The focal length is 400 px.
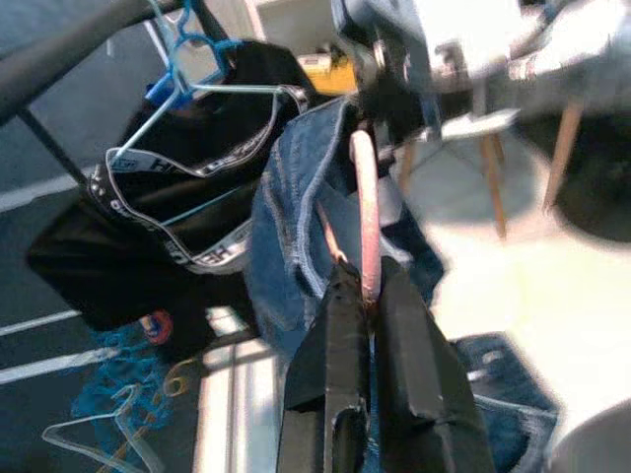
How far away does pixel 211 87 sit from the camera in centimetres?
47.4

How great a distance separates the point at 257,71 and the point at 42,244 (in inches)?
12.39

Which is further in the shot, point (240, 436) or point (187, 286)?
point (240, 436)

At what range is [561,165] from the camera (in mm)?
1112

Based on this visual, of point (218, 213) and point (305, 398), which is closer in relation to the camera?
point (305, 398)

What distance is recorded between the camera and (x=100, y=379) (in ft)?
3.527

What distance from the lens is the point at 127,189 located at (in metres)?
0.406

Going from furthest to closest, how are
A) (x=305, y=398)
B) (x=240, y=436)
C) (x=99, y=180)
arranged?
1. (x=240, y=436)
2. (x=99, y=180)
3. (x=305, y=398)

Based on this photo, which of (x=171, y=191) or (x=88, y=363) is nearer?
(x=171, y=191)

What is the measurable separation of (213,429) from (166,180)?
718 millimetres

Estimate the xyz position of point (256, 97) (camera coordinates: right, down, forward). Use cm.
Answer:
(-7.6, -17.0, 48.7)

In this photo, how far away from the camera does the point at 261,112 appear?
1.613 ft

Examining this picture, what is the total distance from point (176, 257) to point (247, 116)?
190 millimetres

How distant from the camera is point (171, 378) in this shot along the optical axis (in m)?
1.034

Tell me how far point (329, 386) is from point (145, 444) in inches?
41.97

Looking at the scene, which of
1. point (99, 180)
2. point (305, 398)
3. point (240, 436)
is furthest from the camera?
point (240, 436)

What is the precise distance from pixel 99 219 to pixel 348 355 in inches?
16.24

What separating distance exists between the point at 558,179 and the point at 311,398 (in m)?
1.281

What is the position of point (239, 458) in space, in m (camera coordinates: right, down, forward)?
(-0.175, 0.486, 0.871)

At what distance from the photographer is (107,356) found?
1121mm

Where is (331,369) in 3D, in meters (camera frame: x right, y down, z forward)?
(0.002, 0.022, 0.065)

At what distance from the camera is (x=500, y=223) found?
3.675ft

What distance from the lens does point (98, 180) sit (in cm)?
39.1
